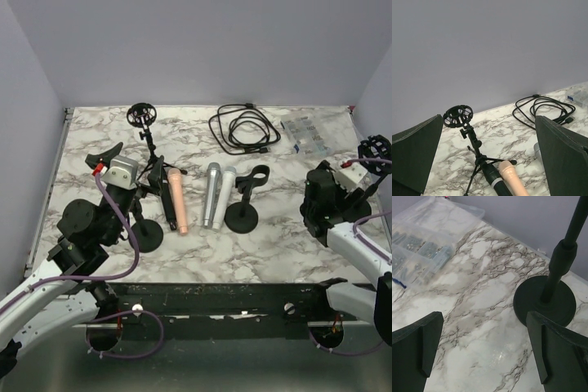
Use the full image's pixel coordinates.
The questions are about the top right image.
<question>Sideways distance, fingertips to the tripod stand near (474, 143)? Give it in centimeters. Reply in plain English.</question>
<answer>5.5cm to the left, approximately.</answer>
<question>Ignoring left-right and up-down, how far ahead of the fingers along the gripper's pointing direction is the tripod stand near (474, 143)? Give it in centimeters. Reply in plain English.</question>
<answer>11.1cm along the approach axis.</answer>
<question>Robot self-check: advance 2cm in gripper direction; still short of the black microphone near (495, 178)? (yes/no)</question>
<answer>yes</answer>
